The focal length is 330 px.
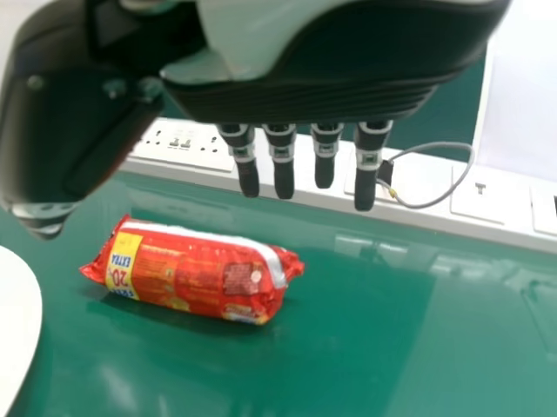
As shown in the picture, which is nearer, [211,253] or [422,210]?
[211,253]

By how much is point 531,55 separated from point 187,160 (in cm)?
58.9

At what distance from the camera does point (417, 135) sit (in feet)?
1.630

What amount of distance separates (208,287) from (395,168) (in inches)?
14.28

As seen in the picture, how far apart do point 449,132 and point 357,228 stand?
23.0 centimetres

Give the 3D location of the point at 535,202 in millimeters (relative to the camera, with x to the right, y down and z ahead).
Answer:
(381, -10, 443)

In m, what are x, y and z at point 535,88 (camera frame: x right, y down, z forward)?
(0.391, -0.198, 0.431)

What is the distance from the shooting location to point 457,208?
1.457 feet

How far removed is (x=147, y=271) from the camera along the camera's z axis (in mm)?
200

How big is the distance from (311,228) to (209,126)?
28.7 centimetres

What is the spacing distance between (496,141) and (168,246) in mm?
511

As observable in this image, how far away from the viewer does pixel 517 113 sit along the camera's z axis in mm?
453

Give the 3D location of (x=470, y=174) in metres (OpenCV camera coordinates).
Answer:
(0.271, -0.054, 0.469)

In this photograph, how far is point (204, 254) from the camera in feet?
0.672

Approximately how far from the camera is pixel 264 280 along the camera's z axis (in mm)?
205

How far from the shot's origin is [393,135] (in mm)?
504

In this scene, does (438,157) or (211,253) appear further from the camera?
(438,157)

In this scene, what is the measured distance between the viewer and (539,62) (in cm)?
41.5

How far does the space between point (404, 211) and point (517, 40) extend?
34.3 centimetres

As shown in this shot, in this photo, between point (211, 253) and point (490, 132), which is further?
point (490, 132)

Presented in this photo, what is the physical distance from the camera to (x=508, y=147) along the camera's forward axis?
0.474 meters
